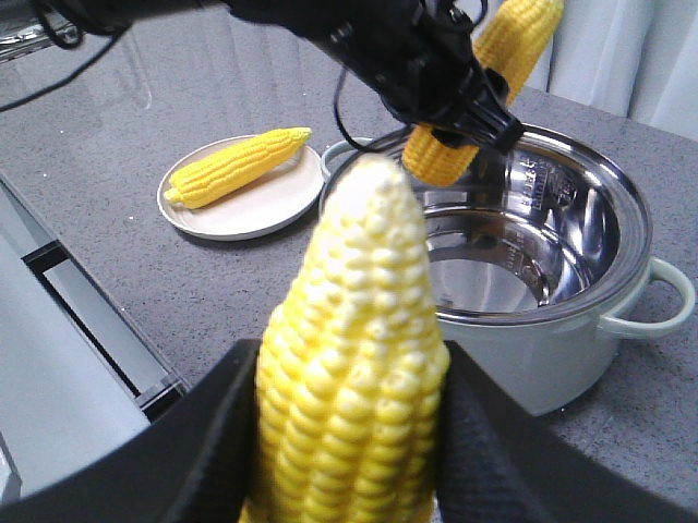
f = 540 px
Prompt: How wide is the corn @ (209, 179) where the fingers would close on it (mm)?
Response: 50 mm

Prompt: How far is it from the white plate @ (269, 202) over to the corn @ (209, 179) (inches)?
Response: 2.9 in

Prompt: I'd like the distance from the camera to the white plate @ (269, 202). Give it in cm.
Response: 64.0 cm

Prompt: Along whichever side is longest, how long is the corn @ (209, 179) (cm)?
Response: 19.2 cm

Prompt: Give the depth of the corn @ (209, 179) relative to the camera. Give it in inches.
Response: 24.6 in

